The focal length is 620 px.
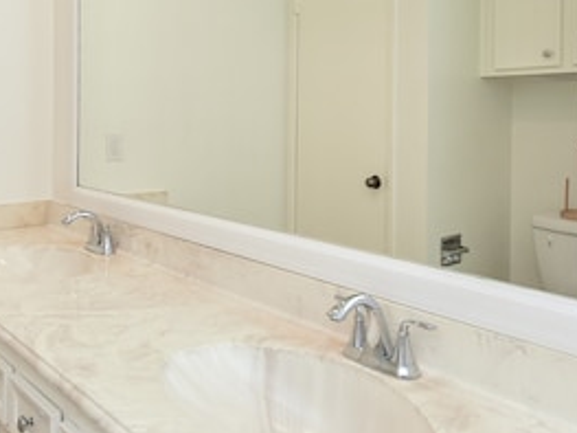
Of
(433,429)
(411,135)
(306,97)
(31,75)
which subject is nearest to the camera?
(433,429)

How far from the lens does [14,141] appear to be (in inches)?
90.7

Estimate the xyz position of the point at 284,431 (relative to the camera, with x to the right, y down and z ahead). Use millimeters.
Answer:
(-12, 382, 1219)

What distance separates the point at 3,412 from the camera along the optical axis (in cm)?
139

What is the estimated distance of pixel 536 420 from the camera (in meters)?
1.00

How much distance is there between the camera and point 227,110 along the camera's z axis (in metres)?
1.97

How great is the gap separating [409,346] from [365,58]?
2.43 ft

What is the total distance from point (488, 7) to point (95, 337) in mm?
1017

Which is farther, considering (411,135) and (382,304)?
(411,135)

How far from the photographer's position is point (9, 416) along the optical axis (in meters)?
1.37

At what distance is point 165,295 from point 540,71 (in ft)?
3.31

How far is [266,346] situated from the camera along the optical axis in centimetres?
128

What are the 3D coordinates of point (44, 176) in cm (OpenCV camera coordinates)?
(-96, -16, 241)

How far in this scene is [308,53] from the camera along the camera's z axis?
1708mm

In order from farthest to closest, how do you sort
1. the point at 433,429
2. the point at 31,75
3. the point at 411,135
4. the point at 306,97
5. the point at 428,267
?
the point at 31,75 > the point at 306,97 > the point at 411,135 > the point at 428,267 > the point at 433,429

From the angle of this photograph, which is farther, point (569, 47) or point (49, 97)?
point (49, 97)

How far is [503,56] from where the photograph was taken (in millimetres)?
1182

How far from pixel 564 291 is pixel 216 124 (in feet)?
4.10

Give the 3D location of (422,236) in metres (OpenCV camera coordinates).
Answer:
(0.27, 0.03, 1.30)

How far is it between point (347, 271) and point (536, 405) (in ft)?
1.37

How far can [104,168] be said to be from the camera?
2.21 m

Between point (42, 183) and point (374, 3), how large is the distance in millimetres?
1545
